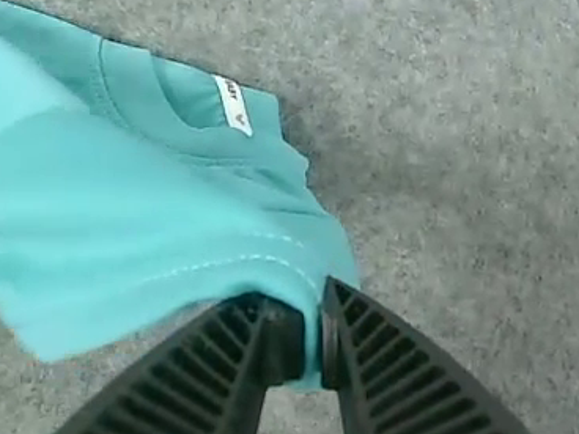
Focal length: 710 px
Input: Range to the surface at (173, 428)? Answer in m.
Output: About 0.096 m from the camera.
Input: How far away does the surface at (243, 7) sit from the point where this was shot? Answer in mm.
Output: 329 mm, roughly.
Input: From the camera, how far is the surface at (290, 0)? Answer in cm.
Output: Looks like 33.3 cm.
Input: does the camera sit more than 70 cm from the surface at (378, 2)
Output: no
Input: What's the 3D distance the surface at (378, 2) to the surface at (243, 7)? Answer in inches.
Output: Roughly 2.6 in in a straight line.
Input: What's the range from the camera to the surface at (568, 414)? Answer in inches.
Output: I'd say 13.5 in.
